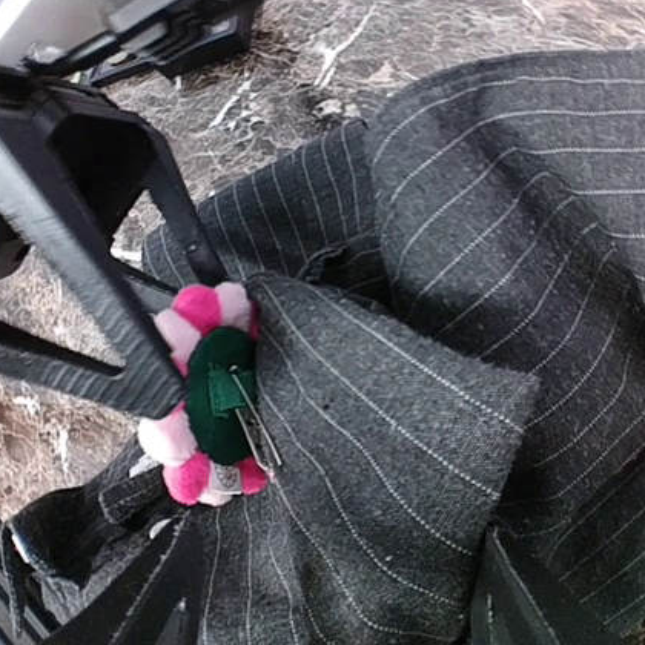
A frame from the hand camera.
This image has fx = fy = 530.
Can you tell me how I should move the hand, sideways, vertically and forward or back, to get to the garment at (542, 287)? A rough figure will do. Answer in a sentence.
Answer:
To bring the fingertips to the garment at (542, 287), the gripper must move 6 centimetres right, 3 centimetres up and 6 centimetres forward.
